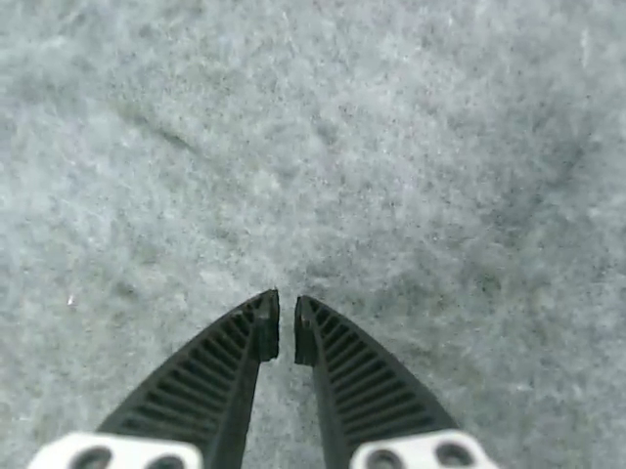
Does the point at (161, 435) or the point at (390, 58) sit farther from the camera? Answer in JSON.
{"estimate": "point at (390, 58)"}
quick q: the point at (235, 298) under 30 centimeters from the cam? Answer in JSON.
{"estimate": true}
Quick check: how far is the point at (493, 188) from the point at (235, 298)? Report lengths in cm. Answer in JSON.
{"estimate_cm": 9}
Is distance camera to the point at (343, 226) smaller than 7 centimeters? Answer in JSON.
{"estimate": false}
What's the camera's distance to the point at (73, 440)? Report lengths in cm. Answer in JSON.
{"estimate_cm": 7}
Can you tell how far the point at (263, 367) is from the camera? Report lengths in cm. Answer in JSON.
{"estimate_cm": 14}
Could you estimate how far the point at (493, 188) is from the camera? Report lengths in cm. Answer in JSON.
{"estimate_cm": 15}
